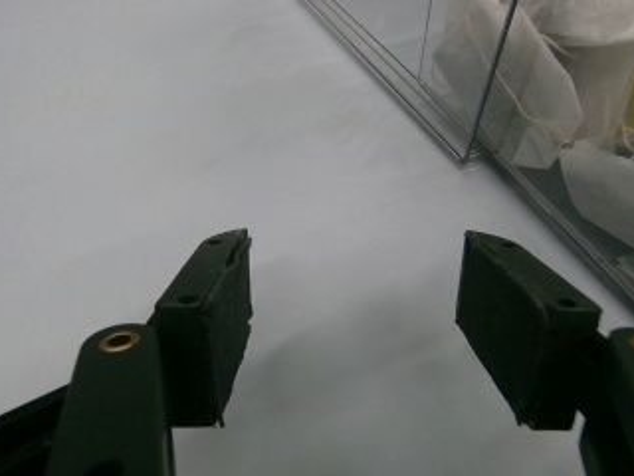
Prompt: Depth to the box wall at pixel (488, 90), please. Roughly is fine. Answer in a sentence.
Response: The box wall at pixel (488, 90) sits about 126 millimetres away.

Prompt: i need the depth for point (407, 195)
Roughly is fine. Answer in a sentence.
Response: It's roughly 151 millimetres from the lens.

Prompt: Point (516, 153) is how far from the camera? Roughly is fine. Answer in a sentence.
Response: That's 137 millimetres.

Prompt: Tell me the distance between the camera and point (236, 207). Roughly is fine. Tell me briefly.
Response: Roughly 151 millimetres.

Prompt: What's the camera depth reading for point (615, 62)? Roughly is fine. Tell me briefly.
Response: Around 107 millimetres.

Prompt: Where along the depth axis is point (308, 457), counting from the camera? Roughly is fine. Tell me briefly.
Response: Close to 103 millimetres.

